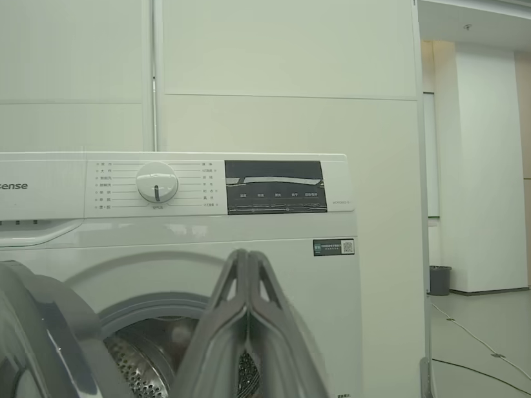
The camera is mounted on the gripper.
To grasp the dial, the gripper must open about 5.0 cm.
